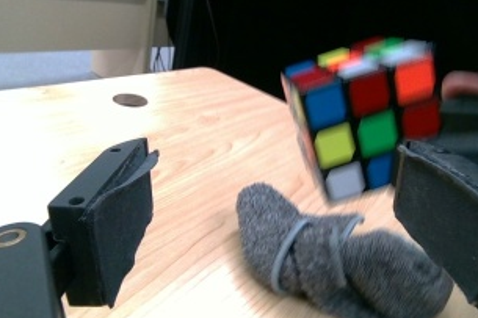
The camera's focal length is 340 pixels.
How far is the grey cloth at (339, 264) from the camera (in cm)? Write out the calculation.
Real span: about 15.4 cm
Edges: (238, 217), (440, 311)
Apparent span = sqrt((440 - 238)^2 + (311 - 217)^2) = 223 px
Distance = focal length * real span / apparent span = 340 * 15.4 / 223 = 23.5 cm
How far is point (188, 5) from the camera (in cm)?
147.0
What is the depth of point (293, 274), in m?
0.235
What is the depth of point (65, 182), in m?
0.307
